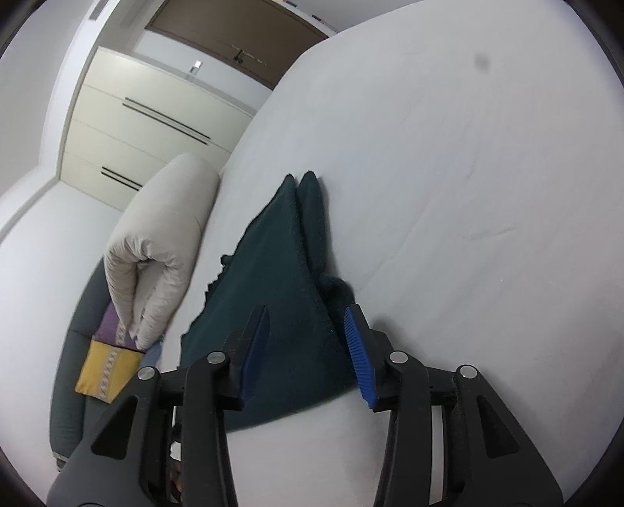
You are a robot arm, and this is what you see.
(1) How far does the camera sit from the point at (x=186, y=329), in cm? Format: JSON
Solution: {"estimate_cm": 61.0}
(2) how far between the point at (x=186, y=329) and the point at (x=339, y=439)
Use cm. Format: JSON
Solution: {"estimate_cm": 61.1}
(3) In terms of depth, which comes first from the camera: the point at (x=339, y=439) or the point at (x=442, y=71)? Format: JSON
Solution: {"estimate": "point at (x=339, y=439)"}
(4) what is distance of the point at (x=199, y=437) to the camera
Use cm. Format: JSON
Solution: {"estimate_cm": 4.4}
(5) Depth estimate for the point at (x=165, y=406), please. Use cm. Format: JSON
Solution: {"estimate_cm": 6.1}
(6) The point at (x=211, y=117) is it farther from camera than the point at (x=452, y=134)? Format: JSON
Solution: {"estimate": true}
